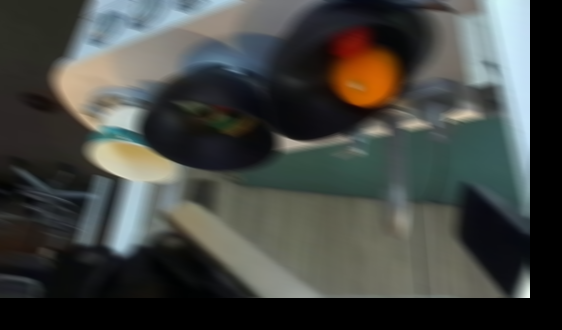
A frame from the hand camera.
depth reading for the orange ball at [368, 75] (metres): 0.493
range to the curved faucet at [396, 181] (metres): 0.532
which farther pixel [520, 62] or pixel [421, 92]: pixel [421, 92]
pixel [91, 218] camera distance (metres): 3.674
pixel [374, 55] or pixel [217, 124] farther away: pixel [217, 124]
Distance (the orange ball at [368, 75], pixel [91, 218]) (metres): 3.583
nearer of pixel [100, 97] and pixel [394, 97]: pixel [394, 97]
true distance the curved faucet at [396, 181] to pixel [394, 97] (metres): 0.096
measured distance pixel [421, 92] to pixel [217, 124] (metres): 0.251
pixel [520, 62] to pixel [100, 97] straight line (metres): 0.516
